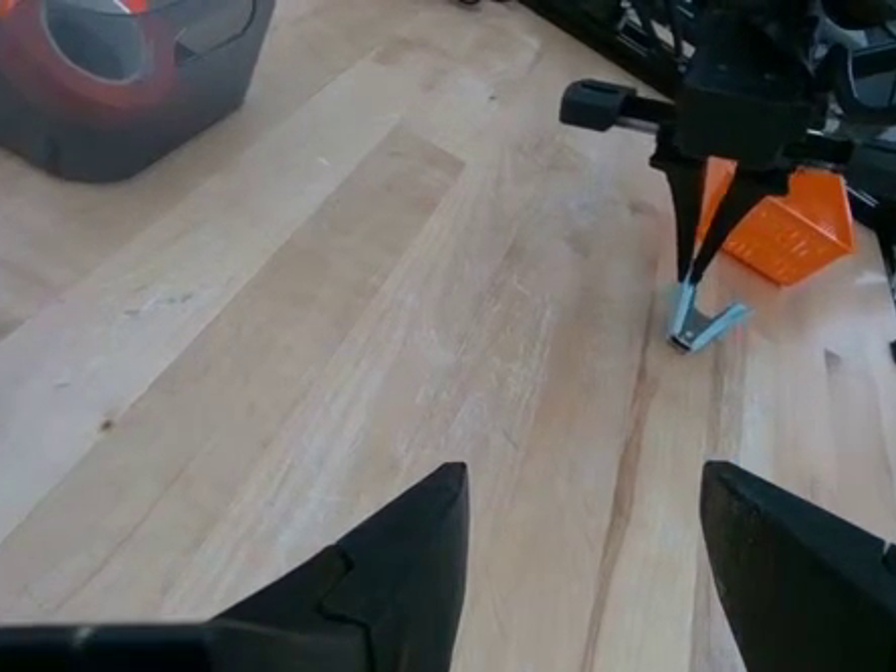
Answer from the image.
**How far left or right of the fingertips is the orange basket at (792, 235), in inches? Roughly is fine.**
7 right

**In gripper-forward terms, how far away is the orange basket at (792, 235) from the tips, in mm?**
367

